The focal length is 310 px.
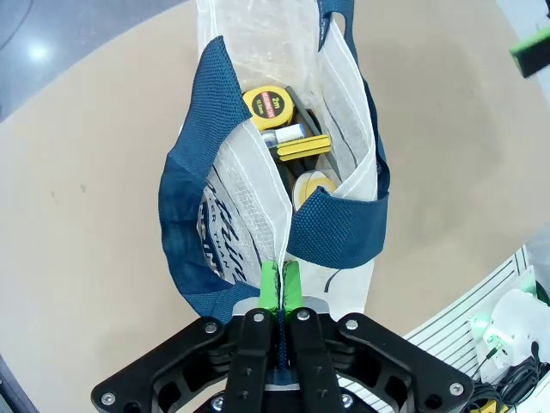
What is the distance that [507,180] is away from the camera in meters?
0.42

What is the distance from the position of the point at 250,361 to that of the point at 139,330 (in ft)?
1.26

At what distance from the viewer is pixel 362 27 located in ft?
1.32

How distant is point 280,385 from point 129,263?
0.37 metres

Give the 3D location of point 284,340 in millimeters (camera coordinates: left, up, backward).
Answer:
(-4, -50, -114)

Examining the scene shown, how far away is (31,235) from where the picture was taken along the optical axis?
0.39 metres

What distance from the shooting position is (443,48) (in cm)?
40.8

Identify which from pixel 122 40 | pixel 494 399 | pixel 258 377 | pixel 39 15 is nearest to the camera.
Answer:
pixel 258 377

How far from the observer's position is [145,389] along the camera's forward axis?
76 millimetres

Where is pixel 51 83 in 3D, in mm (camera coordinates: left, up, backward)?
(355, 204, -379)

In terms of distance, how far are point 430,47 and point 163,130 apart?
42.4 centimetres

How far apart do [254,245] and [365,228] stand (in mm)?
58

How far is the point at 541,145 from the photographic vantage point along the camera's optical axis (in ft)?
1.38

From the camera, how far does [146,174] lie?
39.4 centimetres

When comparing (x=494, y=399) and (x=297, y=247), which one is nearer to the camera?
(x=297, y=247)

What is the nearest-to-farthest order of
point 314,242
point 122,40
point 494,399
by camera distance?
point 314,242
point 122,40
point 494,399

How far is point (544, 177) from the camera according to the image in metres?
0.42

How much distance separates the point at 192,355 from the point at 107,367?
43.0 cm

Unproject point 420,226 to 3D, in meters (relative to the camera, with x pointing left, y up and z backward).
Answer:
(-0.207, -0.022, -0.412)

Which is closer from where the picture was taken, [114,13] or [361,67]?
[361,67]

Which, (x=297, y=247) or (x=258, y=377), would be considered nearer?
(x=258, y=377)

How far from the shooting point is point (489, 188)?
0.42m

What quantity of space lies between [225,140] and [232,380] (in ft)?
0.32
